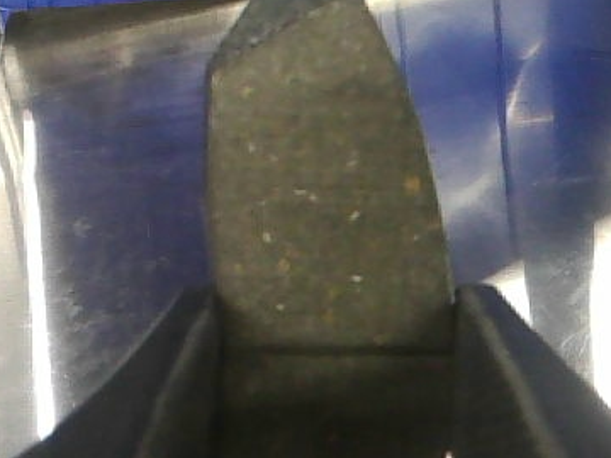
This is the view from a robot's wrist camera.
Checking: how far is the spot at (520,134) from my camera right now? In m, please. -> 0.496
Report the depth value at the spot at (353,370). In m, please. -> 0.118
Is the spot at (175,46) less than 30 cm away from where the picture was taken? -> No.
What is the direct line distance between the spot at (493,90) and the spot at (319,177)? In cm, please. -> 44.0
